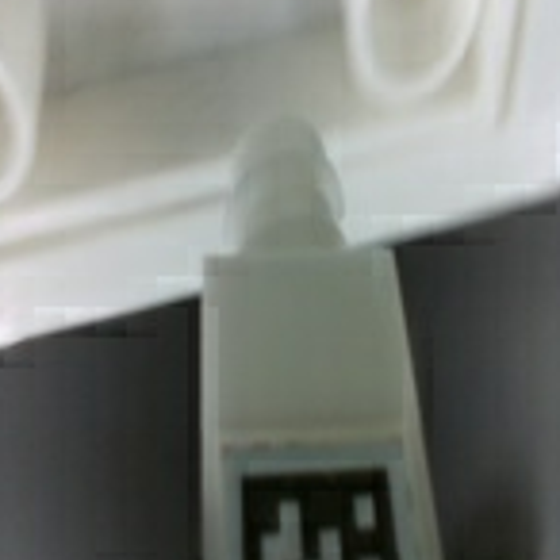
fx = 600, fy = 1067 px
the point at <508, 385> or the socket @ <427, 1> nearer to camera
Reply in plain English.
The socket @ <427, 1>, by the look of it.

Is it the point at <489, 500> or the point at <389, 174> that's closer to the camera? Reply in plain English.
The point at <389, 174> sits closer.

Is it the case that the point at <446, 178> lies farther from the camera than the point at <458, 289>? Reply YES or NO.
NO

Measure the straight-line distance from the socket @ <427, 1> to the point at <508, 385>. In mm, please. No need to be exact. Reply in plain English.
Around 154mm.

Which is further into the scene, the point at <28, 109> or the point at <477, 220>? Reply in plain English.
The point at <477, 220> is the more distant one.

